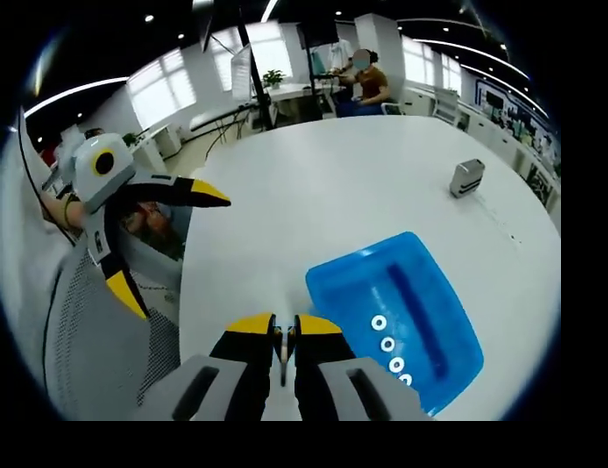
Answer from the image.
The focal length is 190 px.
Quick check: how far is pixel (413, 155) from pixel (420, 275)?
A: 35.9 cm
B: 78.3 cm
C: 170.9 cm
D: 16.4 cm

A

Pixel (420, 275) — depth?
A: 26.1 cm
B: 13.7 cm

B

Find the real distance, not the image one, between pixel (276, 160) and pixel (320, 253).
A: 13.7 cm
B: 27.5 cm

B

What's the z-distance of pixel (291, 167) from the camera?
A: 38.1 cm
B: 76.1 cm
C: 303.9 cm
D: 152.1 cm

A

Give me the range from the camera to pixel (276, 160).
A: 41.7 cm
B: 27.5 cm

A

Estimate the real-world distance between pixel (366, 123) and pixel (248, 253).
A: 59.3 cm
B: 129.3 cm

A

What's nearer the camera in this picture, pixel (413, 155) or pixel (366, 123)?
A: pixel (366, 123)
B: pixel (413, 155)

B

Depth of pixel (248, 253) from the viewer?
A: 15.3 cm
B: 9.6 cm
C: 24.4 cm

C

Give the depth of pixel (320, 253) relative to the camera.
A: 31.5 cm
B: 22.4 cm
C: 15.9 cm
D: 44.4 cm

B

